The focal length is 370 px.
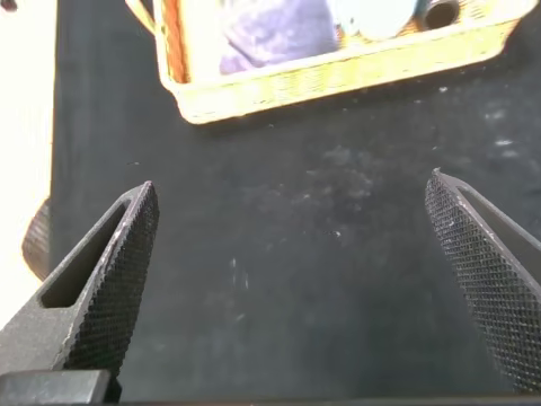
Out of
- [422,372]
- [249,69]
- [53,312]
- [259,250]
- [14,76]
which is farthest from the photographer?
[14,76]

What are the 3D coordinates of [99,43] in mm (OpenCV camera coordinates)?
(-251, -234, 525)

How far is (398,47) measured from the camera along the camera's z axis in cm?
38.3

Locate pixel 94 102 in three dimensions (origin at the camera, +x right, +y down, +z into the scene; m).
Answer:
(-0.240, -0.137, 0.487)

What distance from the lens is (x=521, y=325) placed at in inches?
3.07

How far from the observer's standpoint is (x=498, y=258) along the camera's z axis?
8.5 centimetres

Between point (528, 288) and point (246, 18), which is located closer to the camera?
point (528, 288)

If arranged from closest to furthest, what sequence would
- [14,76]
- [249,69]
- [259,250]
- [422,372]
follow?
[422,372] < [259,250] < [249,69] < [14,76]

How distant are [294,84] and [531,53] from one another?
29.4 centimetres

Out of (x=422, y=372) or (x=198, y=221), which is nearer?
(x=422, y=372)

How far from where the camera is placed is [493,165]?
15.60 inches

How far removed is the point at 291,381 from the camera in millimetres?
336

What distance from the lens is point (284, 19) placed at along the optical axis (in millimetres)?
393

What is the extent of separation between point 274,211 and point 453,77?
0.895 feet

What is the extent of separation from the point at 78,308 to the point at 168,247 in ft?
1.09

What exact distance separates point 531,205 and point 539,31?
0.783 ft

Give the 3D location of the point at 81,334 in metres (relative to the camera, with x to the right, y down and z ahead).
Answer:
(-0.037, 0.026, 0.070)

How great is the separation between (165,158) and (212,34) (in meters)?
0.19

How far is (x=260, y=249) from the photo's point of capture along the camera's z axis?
386 millimetres

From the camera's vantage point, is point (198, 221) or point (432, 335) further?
point (198, 221)

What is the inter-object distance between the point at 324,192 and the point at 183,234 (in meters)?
0.16

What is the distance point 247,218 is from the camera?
0.40 meters

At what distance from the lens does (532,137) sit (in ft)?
1.32
